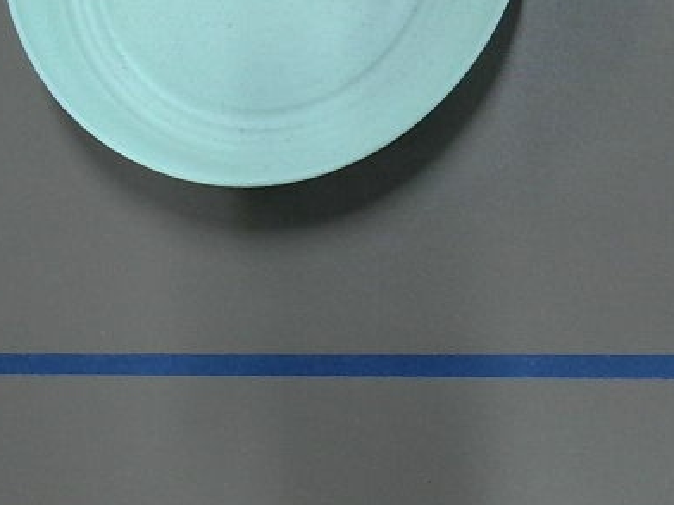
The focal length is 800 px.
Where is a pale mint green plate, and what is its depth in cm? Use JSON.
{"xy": [233, 59], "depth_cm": 35.9}
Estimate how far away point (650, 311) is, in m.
0.34
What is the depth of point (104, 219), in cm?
37.7
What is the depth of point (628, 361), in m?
0.34
